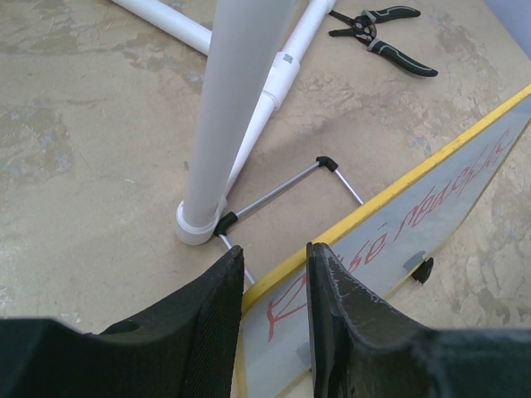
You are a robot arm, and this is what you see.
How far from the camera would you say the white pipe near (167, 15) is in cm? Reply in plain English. That's 40.2 cm.
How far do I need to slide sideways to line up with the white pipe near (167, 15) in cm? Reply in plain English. Just about 13.2 cm left.
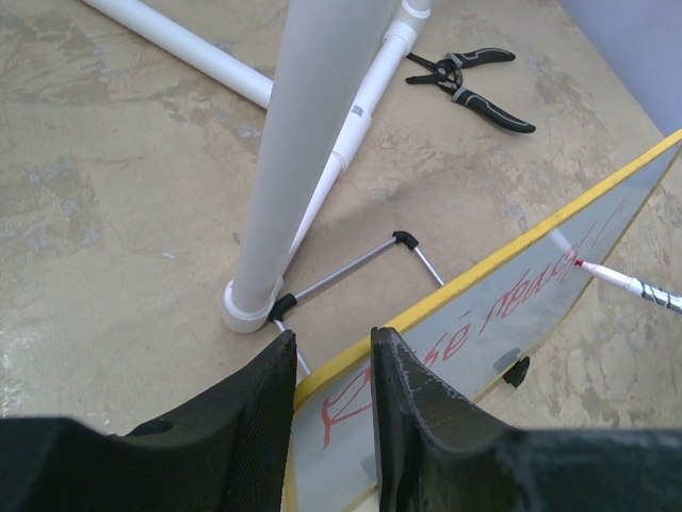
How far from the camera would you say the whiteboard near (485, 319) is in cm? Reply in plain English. That's 22.3 cm.
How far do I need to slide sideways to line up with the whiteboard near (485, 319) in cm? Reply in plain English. Just about 6.7 cm right.
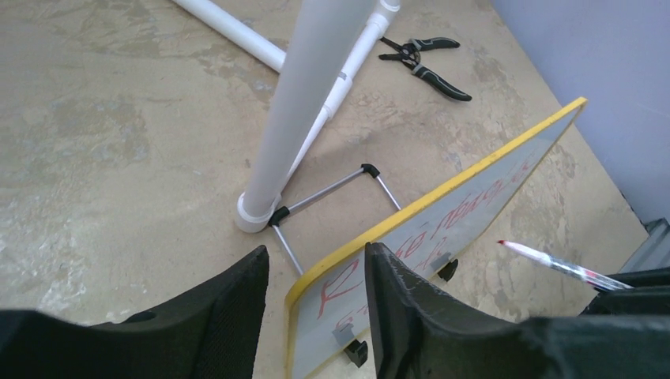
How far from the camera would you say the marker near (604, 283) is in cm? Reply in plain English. That's 25.0 cm.
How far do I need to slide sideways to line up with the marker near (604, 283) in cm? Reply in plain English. Just about 20.5 cm right.
